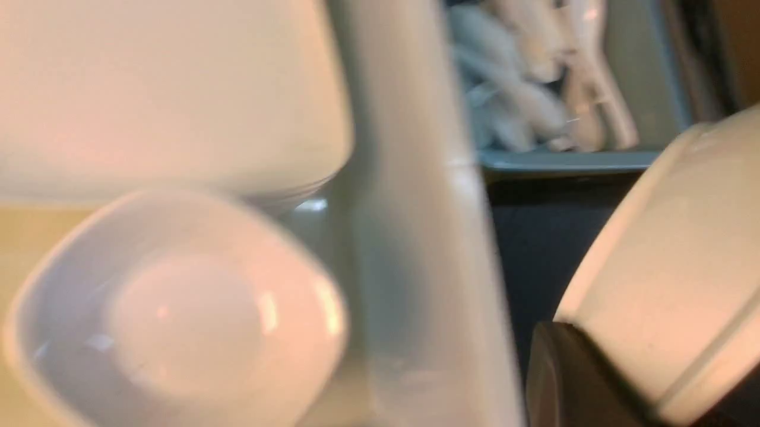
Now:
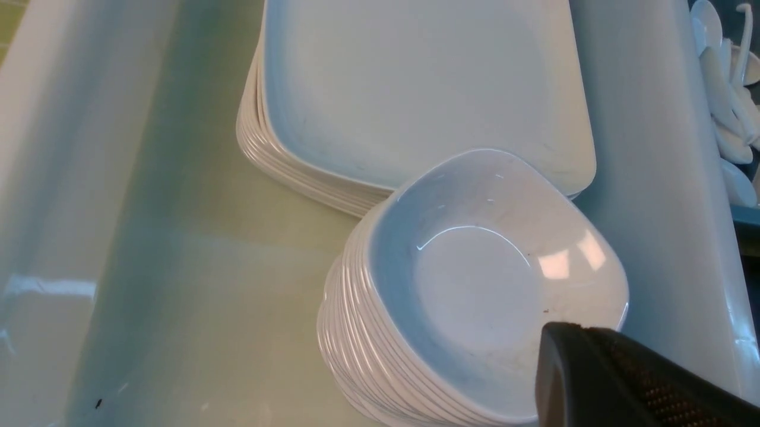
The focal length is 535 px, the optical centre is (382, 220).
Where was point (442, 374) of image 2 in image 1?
out of view
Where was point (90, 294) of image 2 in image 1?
out of view
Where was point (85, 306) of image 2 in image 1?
out of view
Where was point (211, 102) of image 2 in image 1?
out of view
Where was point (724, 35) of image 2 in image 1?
out of view
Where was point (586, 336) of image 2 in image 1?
on the gripper
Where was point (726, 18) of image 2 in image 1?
out of view
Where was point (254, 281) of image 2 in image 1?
out of view
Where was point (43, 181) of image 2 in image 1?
out of view
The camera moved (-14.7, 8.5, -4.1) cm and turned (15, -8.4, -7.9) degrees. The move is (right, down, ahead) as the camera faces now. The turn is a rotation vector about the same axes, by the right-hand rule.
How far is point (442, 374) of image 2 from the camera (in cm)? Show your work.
Same point in image 1: out of view, so can't triangulate
Estimated depth ≈ 23.8 cm
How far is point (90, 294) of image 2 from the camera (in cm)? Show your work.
Same point in image 1: out of view, so can't triangulate
Estimated depth ≈ 35.3 cm
